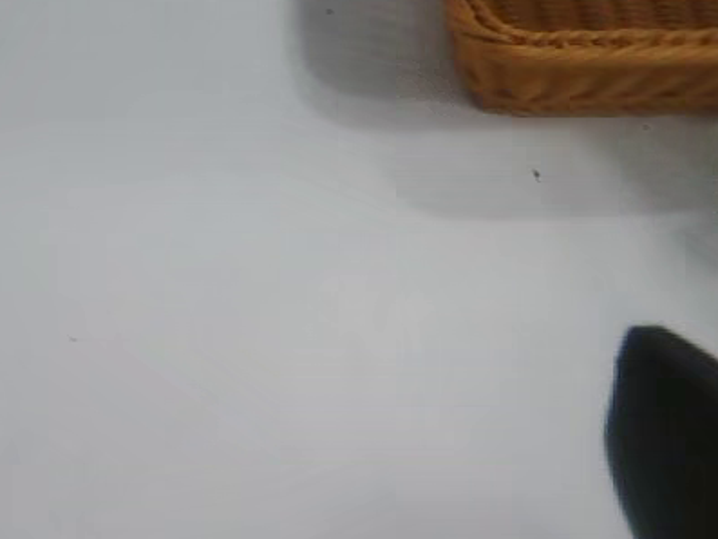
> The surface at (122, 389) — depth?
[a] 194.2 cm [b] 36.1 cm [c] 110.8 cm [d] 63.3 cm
b
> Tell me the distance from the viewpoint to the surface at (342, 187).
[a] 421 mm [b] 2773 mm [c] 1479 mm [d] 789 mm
a
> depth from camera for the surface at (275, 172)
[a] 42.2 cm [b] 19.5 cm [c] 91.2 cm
a
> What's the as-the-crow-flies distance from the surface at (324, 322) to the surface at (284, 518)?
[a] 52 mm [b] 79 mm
b
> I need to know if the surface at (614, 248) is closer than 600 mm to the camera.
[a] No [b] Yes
b
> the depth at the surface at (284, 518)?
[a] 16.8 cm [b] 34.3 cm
b
